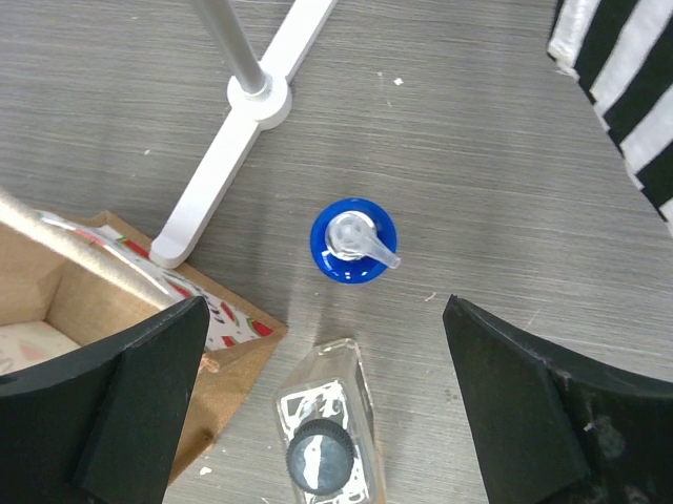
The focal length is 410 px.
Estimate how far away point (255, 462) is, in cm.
39.3
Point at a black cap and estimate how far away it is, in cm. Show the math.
Pixel: (321, 446)
Opposite edges: (288, 449), (353, 465)
Apparent size = sqrt((353 - 288)^2 + (465 - 449)^2) = 67 px
True size: about 3.4 cm
Distance = focal length * true size / apparent size = 410 * 3.4 / 67 = 20.8 cm
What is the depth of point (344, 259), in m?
0.252
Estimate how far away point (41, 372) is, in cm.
8.2
